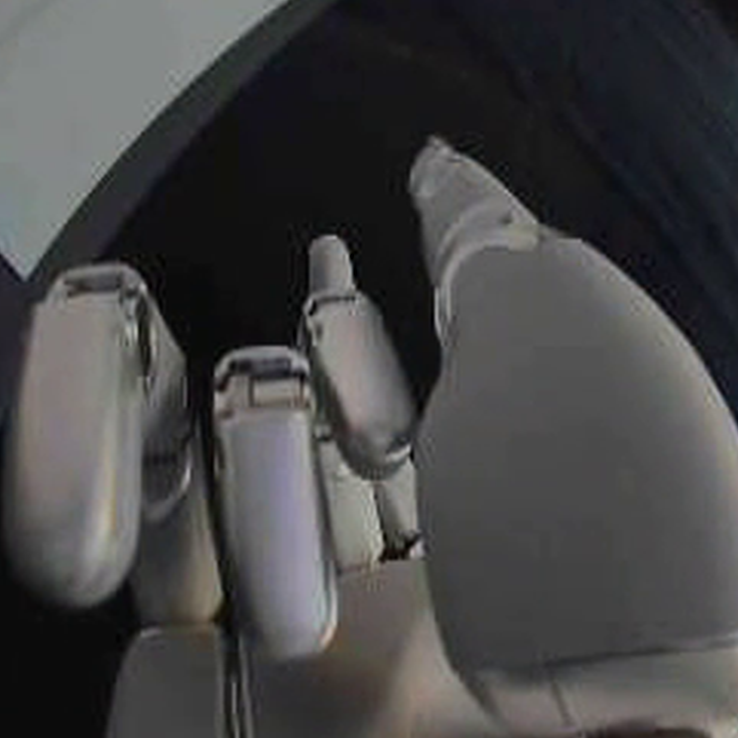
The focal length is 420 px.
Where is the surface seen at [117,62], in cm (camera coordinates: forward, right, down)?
(17.4, -13.8, -12.1)

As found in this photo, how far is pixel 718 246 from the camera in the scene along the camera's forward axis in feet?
3.12

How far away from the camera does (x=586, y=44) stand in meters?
0.93

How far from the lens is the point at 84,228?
23.1 cm

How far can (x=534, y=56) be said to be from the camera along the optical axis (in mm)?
850

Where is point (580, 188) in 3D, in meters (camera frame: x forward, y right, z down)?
(0.809, 0.472, -0.326)

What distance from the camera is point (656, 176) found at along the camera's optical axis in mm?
909

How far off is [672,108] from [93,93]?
1535 millimetres

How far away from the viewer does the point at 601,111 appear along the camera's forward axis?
0.89m

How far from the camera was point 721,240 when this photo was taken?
957 millimetres

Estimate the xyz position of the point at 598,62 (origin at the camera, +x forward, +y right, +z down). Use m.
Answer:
(0.929, 0.647, -0.713)

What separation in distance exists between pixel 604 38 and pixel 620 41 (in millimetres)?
92

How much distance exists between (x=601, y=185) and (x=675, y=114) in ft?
1.93

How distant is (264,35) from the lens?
29.7 cm

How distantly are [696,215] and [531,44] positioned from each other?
0.66 meters

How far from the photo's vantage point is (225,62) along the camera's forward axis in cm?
27.7
